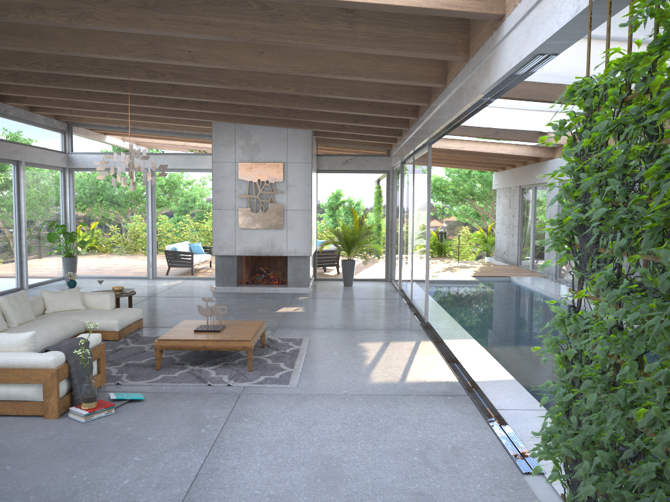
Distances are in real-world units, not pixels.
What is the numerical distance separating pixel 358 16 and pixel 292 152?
662 centimetres

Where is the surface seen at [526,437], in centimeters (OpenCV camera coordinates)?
(148, 144, 448)

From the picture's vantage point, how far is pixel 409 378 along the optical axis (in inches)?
236

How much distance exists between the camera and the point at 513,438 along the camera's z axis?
4.42 meters

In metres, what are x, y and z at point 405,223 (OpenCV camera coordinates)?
(1.45, -0.57, 11.94)

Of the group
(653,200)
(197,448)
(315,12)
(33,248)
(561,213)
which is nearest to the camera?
(653,200)

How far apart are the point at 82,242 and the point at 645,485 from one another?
12.7 metres

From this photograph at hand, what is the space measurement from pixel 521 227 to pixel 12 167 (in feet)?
44.8

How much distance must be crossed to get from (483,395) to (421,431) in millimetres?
1127

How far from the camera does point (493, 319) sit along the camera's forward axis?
9640 mm

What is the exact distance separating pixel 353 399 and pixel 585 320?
9.91 ft

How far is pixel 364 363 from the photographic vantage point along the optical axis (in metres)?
6.58

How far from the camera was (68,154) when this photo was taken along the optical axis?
13940mm

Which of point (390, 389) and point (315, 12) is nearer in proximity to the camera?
point (315, 12)

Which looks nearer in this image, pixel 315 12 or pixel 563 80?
pixel 315 12

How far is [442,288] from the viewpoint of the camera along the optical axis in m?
13.3

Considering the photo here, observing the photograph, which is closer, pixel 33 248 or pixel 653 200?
pixel 653 200

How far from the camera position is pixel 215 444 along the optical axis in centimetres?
430

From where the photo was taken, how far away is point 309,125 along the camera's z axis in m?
11.2

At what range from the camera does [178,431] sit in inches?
179

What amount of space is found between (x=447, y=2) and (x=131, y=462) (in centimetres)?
390

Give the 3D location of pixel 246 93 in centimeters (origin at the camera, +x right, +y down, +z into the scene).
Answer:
(-135, -240, 882)

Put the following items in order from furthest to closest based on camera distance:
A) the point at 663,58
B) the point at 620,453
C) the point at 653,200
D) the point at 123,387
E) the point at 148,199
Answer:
1. the point at 148,199
2. the point at 123,387
3. the point at 620,453
4. the point at 653,200
5. the point at 663,58
